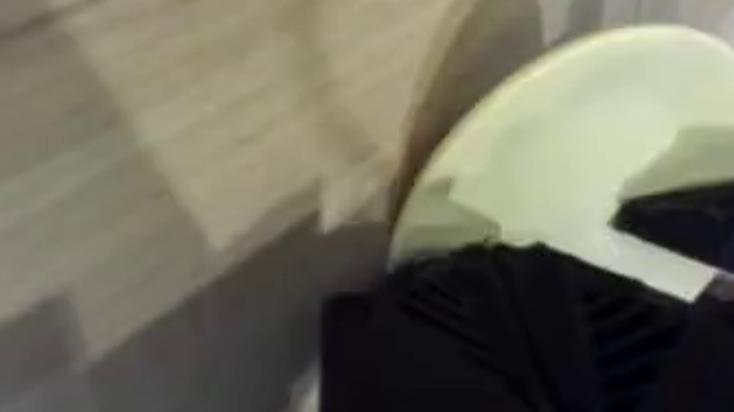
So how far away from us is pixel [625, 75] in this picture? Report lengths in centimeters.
Around 20.4 cm
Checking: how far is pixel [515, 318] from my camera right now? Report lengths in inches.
Around 6.7 in
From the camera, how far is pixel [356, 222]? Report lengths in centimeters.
Around 17.5 cm
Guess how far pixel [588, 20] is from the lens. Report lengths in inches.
Around 11.3 in
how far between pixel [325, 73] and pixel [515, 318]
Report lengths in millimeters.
Around 66 mm
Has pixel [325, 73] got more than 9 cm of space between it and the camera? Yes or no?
Yes
